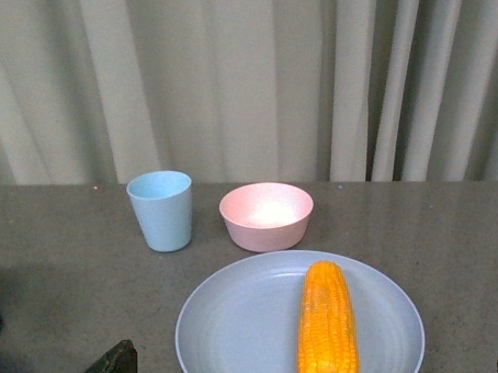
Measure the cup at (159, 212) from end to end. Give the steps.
Physical size ≈ 10.1 cm
Endpoints: (159, 171), (159, 250)
Size in the image = 250 - 171 = 79 px
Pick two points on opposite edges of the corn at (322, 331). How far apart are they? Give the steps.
Physical size ≈ 4.7 cm
Endpoints: (298, 331), (354, 331)
Size in the image = 354 - 298 = 56 px
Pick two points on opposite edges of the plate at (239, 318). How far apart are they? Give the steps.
Physical size ≈ 21.5 cm
Endpoints: (176, 341), (423, 341)
Size in the image = 423 - 176 = 247 px
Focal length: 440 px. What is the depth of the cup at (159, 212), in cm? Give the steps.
Depth = focal length * physical size / size in the image = 440 * 10.1 / 79 = 56.3 cm
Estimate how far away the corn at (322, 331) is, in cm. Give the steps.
Depth = focal length * physical size / size in the image = 440 * 4.7 / 56 = 36.9 cm
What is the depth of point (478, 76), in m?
0.623
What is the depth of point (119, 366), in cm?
8.8
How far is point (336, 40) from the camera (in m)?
0.608
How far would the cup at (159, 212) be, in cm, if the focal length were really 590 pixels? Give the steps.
Depth = focal length * physical size / size in the image = 590 * 10.1 / 79 = 75.4 cm
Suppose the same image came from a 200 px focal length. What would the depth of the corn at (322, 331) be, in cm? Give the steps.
Depth = focal length * physical size / size in the image = 200 * 4.7 / 56 = 16.8 cm
